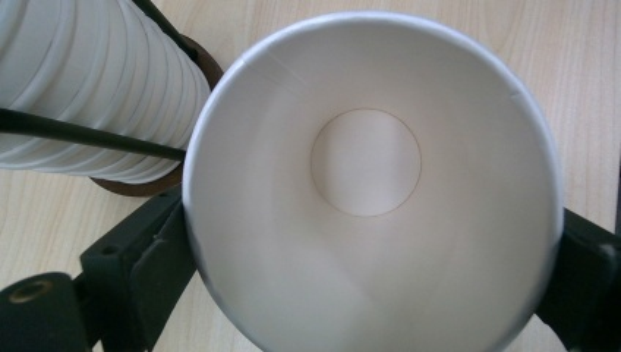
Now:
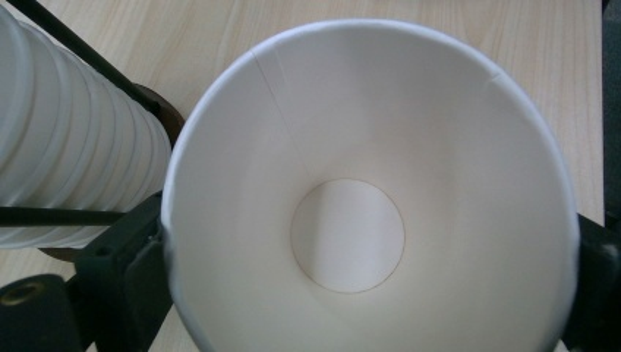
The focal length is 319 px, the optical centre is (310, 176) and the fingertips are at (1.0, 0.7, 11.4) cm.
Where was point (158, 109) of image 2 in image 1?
[196, 55]
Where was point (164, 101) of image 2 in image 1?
[201, 48]
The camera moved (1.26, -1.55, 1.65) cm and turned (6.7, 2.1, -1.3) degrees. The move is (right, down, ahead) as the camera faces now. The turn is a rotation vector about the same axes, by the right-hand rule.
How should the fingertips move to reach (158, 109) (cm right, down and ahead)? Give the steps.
Same point in image 1: (196, 55)
Lens distortion: small
Without the rotation = (196, 55) rotated by (-6.7, -2.1, 1.3) degrees = (189, 92)
Disparity in x = 189 − 158 = 31 px
Pixels from centre = 189 − 310 = -121 px
Depth = (focal length × move right − pixels from centre × move ahead) / disparity = (319 × 1.26 − (-121) × 1.65) / 31 = (401.94 − (-199.65)) / 31 = 601.59 / 31 = 19.4 cm
Right of the camera = (x − centre x) × depth / focal length = (158 − 310) × 19.4 / 319 = -9.2 cm
Down from the camera = (y − centre y) × depth / focal length = (109 − 176) × 19.4 / 319 = -4.1 cm
From the fingertips = (right, down, depth) − fingertips = (-9.2, -4.1, 19.4) − (1.0, 0.7, 11.4) = (-10.2, -4.8, 8.0) cm
Between the fingers? no
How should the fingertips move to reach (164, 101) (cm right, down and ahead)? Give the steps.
Same point in image 1: (201, 48)
Lens distortion: small
Without the rotation = (201, 48) rotated by (-6.7, -2.1, 1.3) degrees = (195, 86)
Disparity in x = 195 − 164 = 31 px
Pixels from centre = 195 − 310 = -115 px
Depth = (focal length × move right − pixels from centre × move ahead) / disparity = (319 × 1.26 − (-115) × 1.65) / 31 = (401.94 − (-189.75)) / 31 = 591.69 / 31 = 19.1 cm
Right of the camera = (x − centre x) × depth / focal length = (164 − 310) × 19.1 / 319 = -8.7 cm
Down from the camera = (y − centre y) × depth / focal length = (101 − 176) × 19.1 / 319 = -4.5 cm
From the fingertips = (right, down, depth) − fingertips = (-8.7, -4.5, 19.1) − (1.0, 0.7, 11.4) = (-9.7, -5.2, 7.7) cm
Between the fingers? no
